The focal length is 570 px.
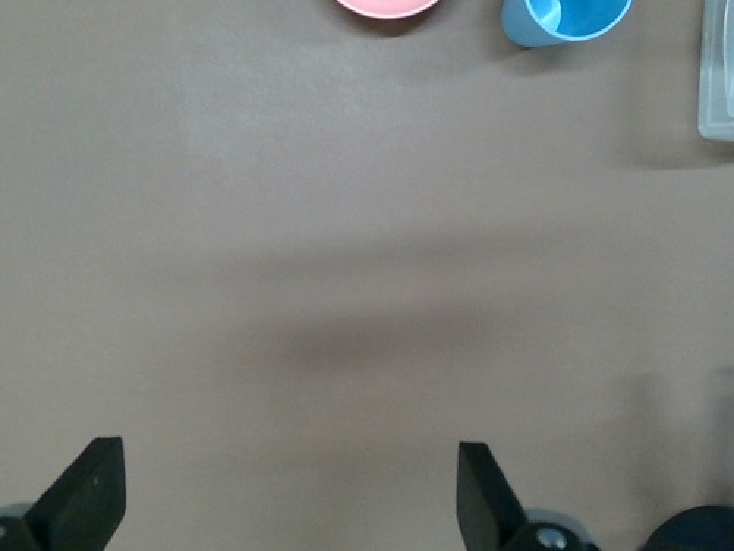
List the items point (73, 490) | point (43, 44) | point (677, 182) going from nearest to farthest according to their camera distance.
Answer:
point (73, 490)
point (43, 44)
point (677, 182)

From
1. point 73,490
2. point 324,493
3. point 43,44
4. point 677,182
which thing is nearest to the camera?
point 73,490

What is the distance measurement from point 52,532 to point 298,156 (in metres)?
0.449

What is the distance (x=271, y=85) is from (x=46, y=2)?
0.723ft

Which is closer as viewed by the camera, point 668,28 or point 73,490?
point 73,490

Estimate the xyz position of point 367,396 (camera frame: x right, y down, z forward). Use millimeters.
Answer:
(-1, 122, 583)

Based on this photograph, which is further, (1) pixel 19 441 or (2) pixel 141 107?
(1) pixel 19 441

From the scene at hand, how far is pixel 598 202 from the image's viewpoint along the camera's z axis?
1.820 ft

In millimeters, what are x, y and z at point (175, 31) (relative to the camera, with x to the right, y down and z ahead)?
(-177, -225, 500)

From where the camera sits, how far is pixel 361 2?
0.480 meters

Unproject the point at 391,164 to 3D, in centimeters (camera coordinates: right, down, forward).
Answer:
(2.3, -10.5, 53.6)

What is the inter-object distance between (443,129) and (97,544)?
46.7 cm

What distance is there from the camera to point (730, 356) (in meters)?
0.595

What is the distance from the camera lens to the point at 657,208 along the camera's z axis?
55.9cm

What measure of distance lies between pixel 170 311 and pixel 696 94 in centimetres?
54.4

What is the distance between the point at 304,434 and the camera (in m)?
0.589

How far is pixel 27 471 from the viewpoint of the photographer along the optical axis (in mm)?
582

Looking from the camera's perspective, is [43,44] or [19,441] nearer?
[43,44]

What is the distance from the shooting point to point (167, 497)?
1.956 feet

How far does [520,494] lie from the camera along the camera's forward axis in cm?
61.6

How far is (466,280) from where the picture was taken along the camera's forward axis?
564mm

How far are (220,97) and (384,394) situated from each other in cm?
33.3

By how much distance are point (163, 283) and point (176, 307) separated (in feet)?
0.087
